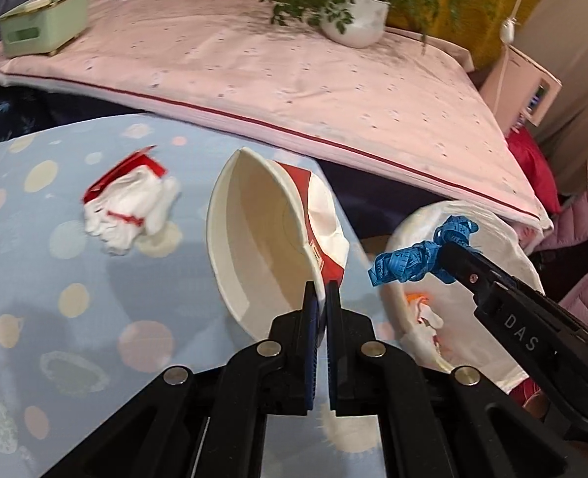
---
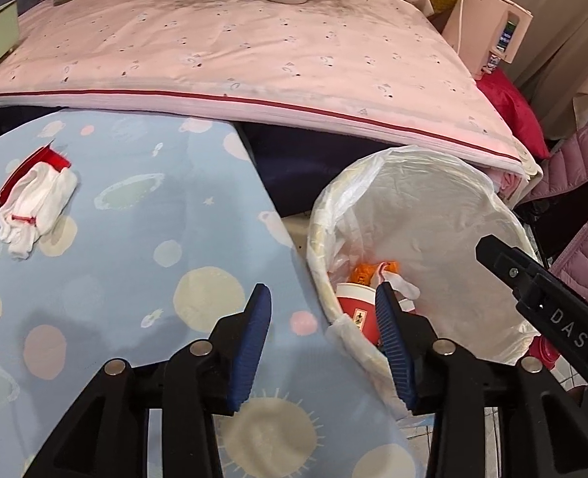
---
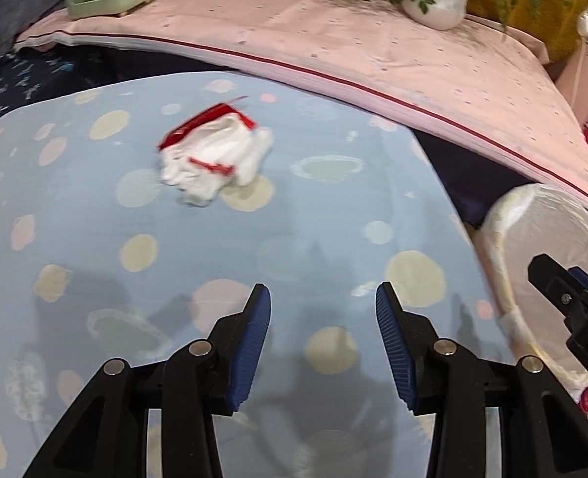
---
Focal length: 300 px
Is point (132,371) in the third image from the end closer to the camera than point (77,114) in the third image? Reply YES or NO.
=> YES.
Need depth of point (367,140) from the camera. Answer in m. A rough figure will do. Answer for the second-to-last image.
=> 0.35 m.
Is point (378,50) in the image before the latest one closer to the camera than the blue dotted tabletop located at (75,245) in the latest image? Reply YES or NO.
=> NO.
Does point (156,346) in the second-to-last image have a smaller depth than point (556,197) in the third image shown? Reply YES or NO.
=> YES.
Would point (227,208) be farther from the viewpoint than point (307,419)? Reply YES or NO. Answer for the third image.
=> YES.
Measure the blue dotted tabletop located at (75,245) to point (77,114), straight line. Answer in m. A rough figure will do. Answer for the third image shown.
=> 0.21 m.
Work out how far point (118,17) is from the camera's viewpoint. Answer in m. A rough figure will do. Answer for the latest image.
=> 0.40 m.
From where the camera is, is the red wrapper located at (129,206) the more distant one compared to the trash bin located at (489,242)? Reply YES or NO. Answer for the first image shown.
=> NO.
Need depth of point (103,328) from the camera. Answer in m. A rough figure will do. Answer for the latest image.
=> 0.19 m.
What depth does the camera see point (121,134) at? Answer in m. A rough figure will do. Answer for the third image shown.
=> 0.28 m.
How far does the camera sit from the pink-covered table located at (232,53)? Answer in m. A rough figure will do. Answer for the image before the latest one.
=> 0.34 m.
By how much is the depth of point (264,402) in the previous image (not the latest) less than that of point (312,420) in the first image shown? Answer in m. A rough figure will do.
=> 0.03 m.
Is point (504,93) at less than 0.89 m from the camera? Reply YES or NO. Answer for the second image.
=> YES.
